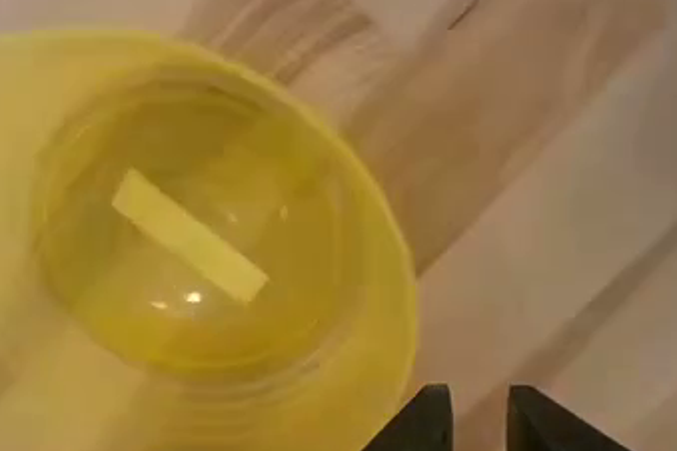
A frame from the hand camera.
[request] If arms enter from the left and right edges of the photo and the nearer arm always does the grasp, should the left arm take the yellow bowl at [128, 282]?
[reply] yes
[request] Relative to the yellow bowl at [128, 282], is steering to the right a move away from or toward it?
[reply] away from
